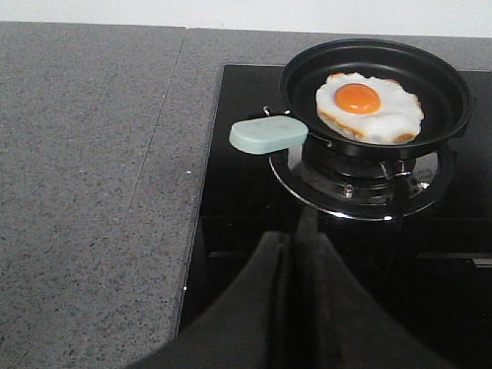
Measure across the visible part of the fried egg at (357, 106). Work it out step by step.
Actual span ≈ 9.1 cm
Edges: (315, 99), (421, 119)
Apparent span = sqrt((421 - 315)^2 + (119 - 99)^2) = 108 px
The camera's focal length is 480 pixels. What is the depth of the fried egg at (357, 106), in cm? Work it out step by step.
Depth = focal length * actual span / apparent span = 480 * 9.1 / 108 = 40.4 cm
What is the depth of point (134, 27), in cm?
65.6
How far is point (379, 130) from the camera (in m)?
0.391
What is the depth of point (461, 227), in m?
0.410
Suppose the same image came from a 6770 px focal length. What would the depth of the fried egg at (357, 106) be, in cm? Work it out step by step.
Depth = focal length * actual span / apparent span = 6770 * 9.1 / 108 = 570.4 cm
